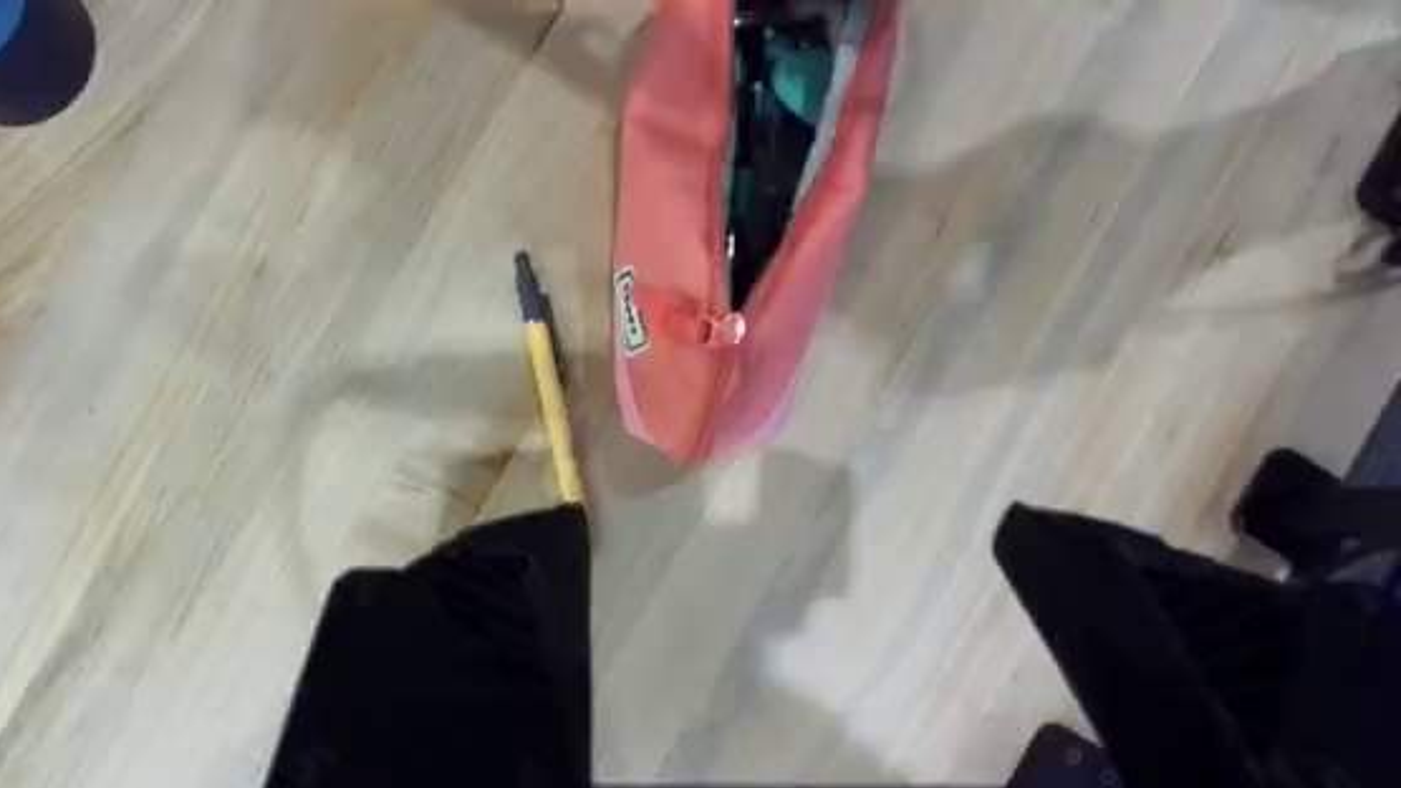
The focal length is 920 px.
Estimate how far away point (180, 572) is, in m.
0.429
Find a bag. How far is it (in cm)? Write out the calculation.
Position in the image: (753, 112)
Opposite edges: (618, 203), (847, 241)
Size in the image = √((847 - 618)² + (241 - 203)²) = 232 px
True size ≈ 9.6 cm
Distance = focal length · true size / size in the image = 920 · 9.6 / 232 = 38.1 cm
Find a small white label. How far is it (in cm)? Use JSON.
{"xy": [634, 339], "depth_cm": 40.1}
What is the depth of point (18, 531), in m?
0.425
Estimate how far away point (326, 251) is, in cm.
43.1
